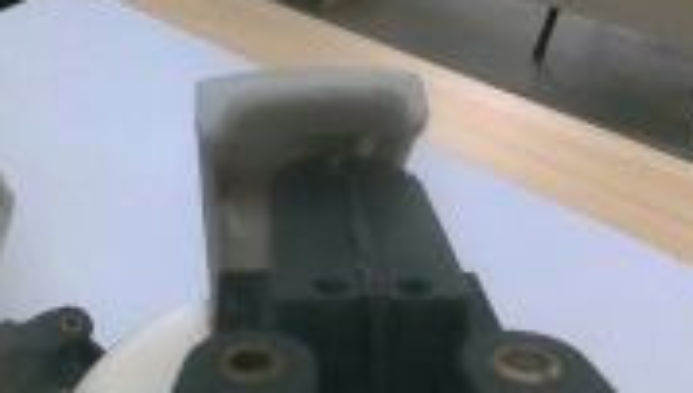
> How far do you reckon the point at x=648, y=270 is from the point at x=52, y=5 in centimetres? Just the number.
36.9
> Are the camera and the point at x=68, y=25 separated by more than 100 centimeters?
No
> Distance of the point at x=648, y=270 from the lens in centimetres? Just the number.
34.1
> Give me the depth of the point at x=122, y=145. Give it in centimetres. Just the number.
39.0
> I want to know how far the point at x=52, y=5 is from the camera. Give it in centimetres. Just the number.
50.4
